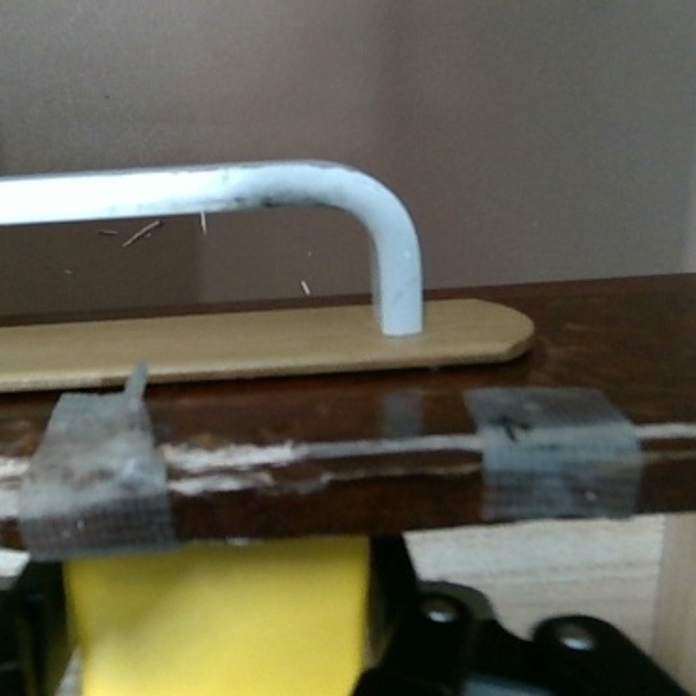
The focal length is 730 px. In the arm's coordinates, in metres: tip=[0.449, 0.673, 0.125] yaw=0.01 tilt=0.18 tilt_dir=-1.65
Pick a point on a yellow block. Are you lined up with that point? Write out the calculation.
Yellow block: pixel (217, 638)
Where the gripper would land: (235, 542)
Gap right in the picture ≈ 0.000 m
Gap up in the picture ≈ 0.009 m (measured in the arm's xy plane; from this camera angle, the point appears below the landing spot)
Picture right, in the arm's axes = (cos(yaw), sin(yaw)) = (cos(0.01), sin(0.01)) = (1.000, 0.010)
Picture up, in the arm's axes = (-sin(yaw), cos(yaw)) = (-0.010, 1.000)
Move = gap right * picture right + gap up * picture up = 0.000 * (1.000, 0.010) + 0.009 * (-0.010, 1.000) = (0.000, 0.009) m
New position = tip + move = (0.449, 0.673) + (0.000, 0.009) = (0.449, 0.682) m
Distance to move = sqrt(0.000^2 + 0.009^2) = 0.009 m
Lined up (within 0.02 m)? 0.009 < 0.02, so yes
